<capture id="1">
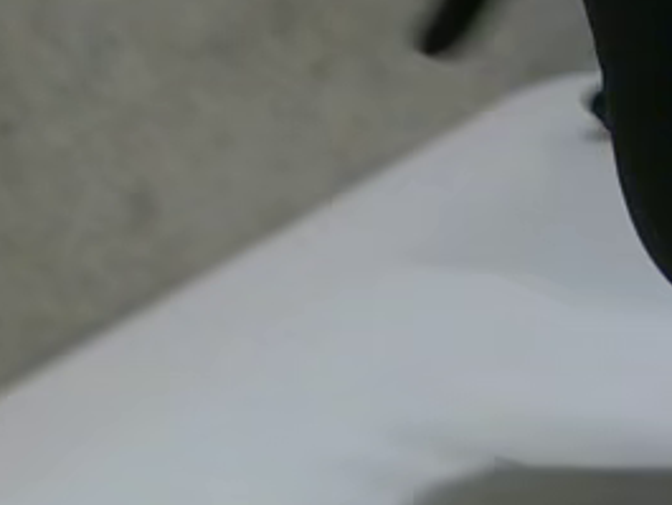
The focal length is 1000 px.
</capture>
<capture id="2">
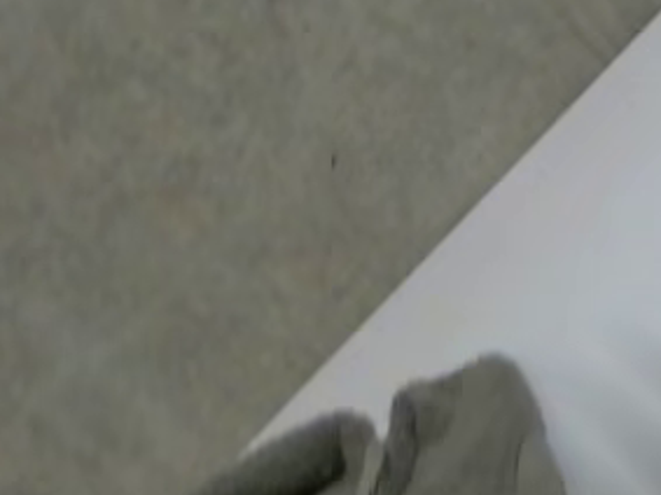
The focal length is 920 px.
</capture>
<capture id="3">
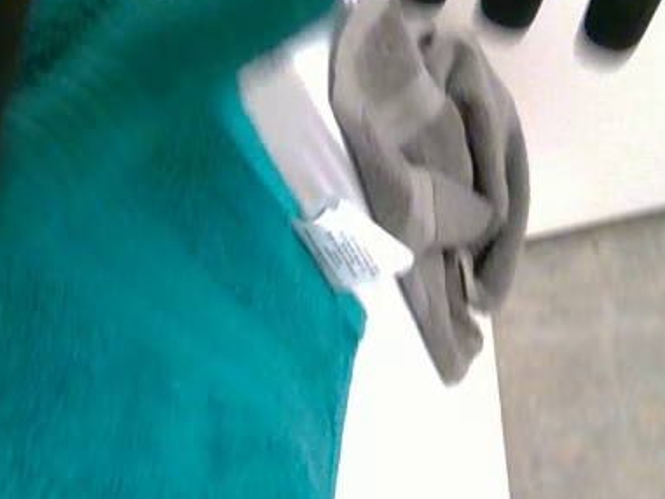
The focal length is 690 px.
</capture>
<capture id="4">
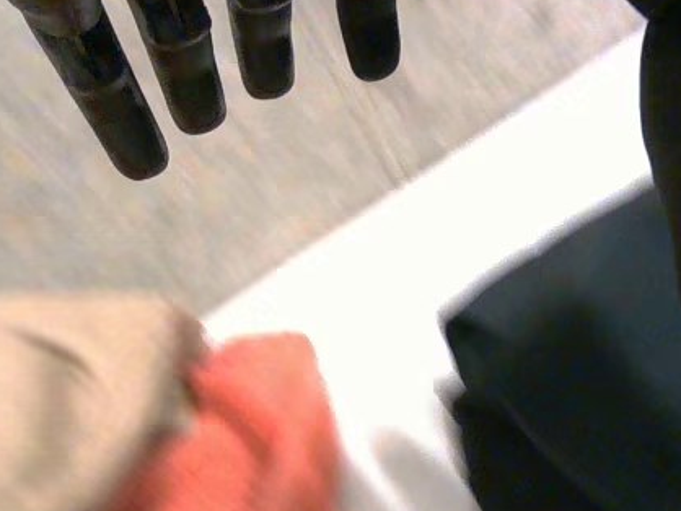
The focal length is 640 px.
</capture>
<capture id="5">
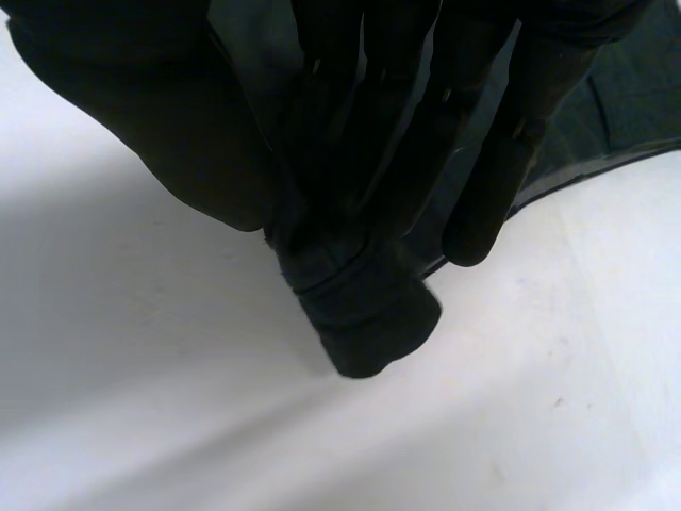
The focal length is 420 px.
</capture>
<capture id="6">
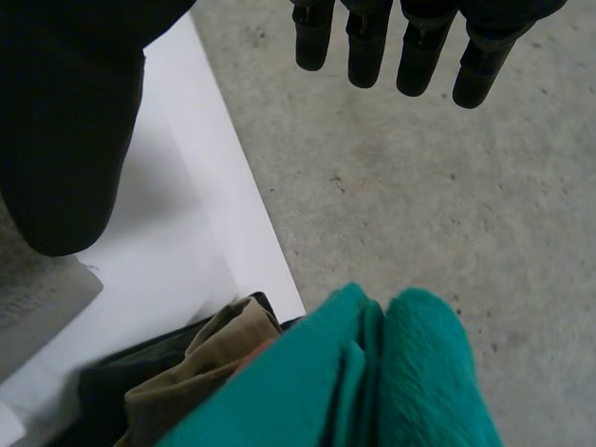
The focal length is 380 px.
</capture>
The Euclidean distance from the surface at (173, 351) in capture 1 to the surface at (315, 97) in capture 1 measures 29.1 cm.
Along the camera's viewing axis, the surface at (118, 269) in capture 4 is 57.3 cm out.
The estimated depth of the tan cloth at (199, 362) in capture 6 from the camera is 18.1 cm.
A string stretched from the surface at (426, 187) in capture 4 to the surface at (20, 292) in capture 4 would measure 36.1 cm.
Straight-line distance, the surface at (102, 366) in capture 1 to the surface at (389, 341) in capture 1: 21.7 cm.
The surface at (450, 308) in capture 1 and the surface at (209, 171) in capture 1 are 29.2 cm apart.
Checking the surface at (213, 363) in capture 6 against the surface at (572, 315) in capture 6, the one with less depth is the surface at (213, 363) in capture 6.
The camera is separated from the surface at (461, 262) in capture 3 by 52.8 cm.
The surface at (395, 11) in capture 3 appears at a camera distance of 46.9 cm.
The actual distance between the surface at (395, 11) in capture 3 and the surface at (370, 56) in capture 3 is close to 3.9 cm.
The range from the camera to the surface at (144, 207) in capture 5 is 16.9 cm.
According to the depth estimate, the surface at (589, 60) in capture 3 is 69.6 cm from the camera.
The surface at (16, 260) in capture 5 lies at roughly 15.2 cm from the camera.
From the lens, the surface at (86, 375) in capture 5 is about 15.5 cm away.
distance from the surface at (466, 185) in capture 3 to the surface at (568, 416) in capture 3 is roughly 31.3 cm
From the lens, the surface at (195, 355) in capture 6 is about 18.4 cm away.
